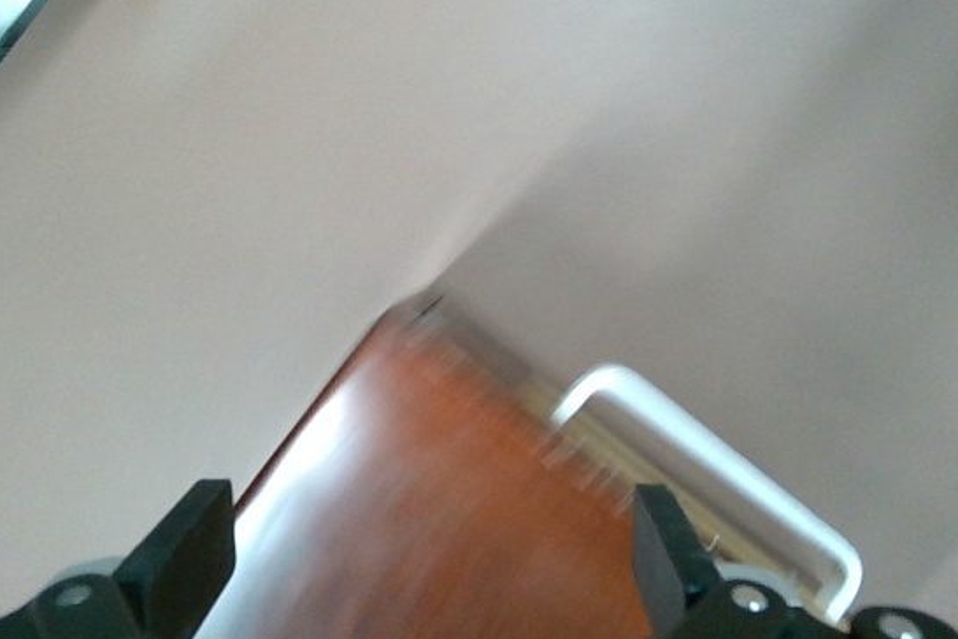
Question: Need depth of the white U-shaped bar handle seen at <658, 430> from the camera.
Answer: Roughly 14.8 in.

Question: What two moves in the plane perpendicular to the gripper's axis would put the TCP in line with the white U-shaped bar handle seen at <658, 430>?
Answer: Move 4.4 in to the right and 2.0 in down.

